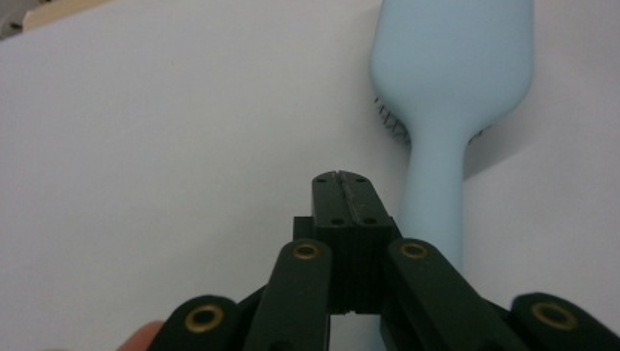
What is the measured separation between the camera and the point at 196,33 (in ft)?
0.894

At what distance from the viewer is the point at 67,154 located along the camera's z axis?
221 millimetres

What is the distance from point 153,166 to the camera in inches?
8.05

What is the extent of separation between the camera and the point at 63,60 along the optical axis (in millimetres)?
283

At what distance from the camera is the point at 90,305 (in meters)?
0.163

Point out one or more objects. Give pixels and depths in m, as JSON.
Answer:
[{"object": "handle", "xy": [434, 199], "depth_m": 0.120}]

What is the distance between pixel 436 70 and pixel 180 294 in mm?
168

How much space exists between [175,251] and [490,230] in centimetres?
15.9

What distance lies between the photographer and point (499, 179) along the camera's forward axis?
0.165 meters

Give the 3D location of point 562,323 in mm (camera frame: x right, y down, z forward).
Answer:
(43, 25, 55)

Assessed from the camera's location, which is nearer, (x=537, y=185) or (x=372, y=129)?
(x=537, y=185)

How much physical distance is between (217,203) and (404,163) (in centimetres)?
10.7

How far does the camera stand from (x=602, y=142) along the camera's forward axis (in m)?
0.167

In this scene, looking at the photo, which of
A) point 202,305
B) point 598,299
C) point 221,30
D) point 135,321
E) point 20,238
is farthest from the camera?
point 221,30

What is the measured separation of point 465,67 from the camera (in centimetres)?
15.8

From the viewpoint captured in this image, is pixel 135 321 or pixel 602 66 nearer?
pixel 135 321

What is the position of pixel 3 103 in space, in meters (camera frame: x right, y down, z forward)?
(-0.247, -0.058, 0.262)

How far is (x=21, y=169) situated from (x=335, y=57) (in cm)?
22.9
